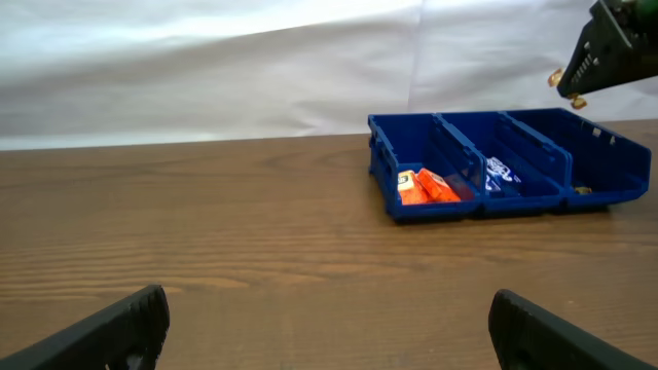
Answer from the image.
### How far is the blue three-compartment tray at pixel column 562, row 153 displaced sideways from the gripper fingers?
Right: 9.8 inches.

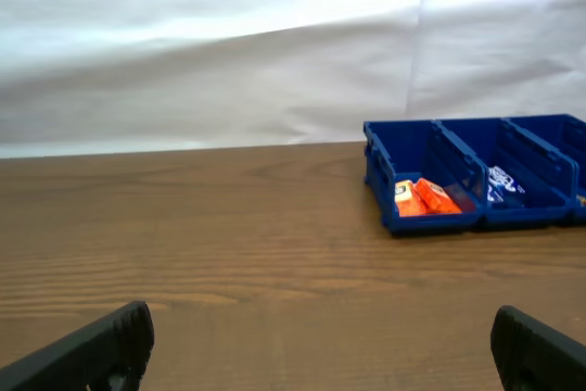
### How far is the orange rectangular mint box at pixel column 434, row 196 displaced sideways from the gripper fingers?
Right: 4.5 inches.

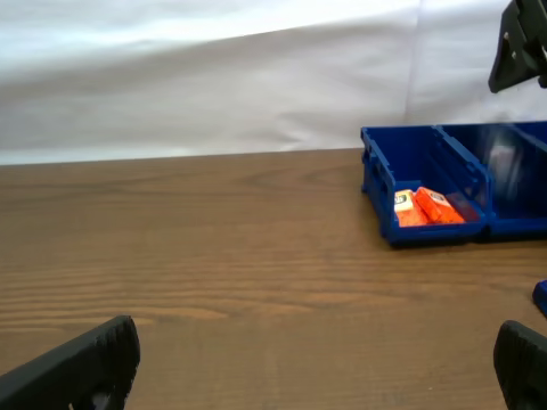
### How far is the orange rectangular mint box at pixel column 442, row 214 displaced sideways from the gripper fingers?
Right: 4.8 inches.

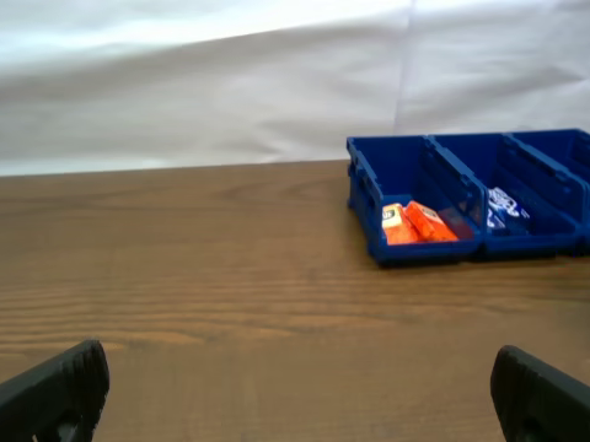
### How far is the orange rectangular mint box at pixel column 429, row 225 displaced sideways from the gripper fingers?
Right: 4.6 inches.

